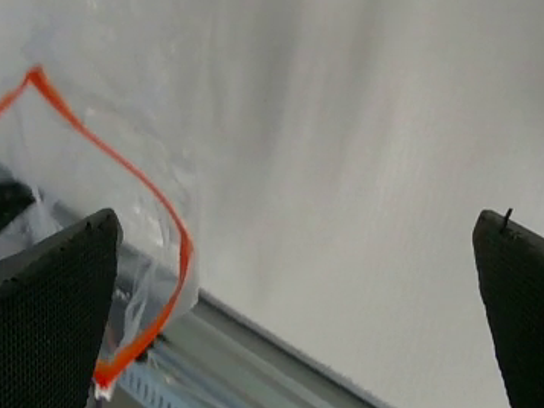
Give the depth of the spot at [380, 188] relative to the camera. 41.2cm
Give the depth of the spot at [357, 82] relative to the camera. 40.4cm
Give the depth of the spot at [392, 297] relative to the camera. 42.6cm
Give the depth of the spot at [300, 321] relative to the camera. 48.4cm
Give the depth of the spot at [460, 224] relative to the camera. 38.3cm
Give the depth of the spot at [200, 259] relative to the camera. 54.2cm
